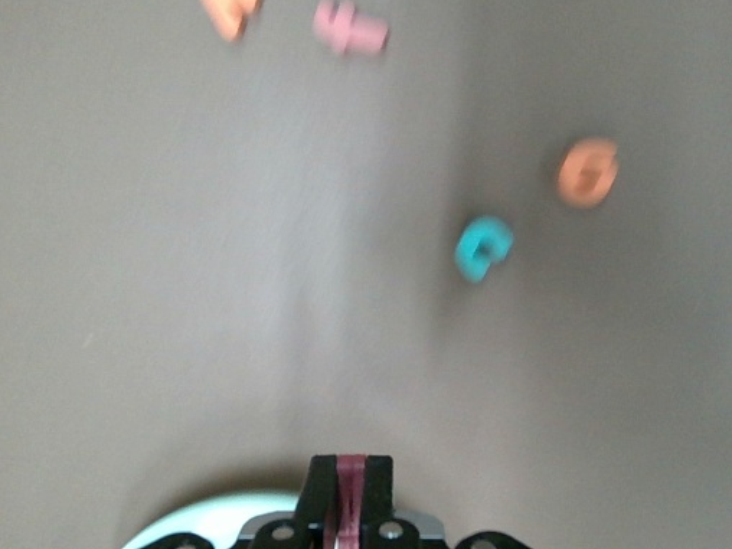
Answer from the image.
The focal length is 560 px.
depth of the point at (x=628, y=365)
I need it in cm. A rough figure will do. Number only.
28
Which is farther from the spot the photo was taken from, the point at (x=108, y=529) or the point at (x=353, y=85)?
point at (x=108, y=529)
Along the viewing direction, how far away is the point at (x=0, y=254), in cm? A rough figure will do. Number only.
29
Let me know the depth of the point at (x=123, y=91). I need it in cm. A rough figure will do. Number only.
27
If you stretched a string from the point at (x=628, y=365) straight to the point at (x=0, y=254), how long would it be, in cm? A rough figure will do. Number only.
32
